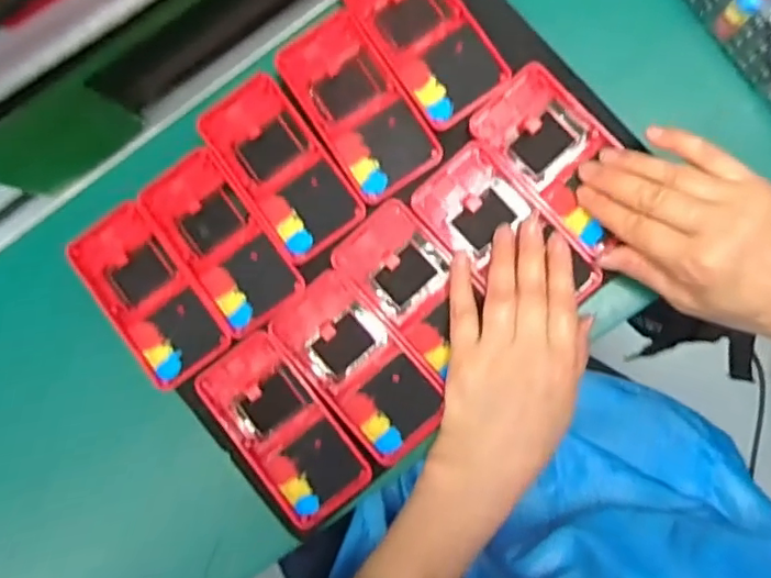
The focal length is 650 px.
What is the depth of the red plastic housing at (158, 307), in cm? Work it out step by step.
Endpoints: (97, 222), (200, 369)
True size ≈ 12.3 cm
Size in the image = sqrt((200 - 97)^2 + (369 - 222)^2) = 179 px
Depth = focal length * true size / size in the image = 650 * 12.3 / 179 = 44.7 cm
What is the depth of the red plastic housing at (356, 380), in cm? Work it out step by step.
Endpoints: (300, 294), (422, 440)
True size ≈ 12.5 cm
Size in the image = sqrt((422 - 300)^2 + (440 - 294)^2) = 190 px
Depth = focal length * true size / size in the image = 650 * 12.5 / 190 = 42.8 cm
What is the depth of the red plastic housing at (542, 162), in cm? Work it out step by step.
Endpoints: (472, 115), (604, 248)
True size ≈ 12.2 cm
Size in the image = sqrt((604 - 472)^2 + (248 - 115)^2) = 187 px
Depth = focal length * true size / size in the image = 650 * 12.2 / 187 = 42.4 cm
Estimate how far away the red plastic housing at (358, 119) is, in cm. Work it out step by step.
Endpoints: (305, 32), (409, 183)
True size ≈ 12.2 cm
Size in the image = sqrt((409 - 305)^2 + (183 - 32)^2) = 183 px
Depth = focal length * true size / size in the image = 650 * 12.2 / 183 = 43.3 cm
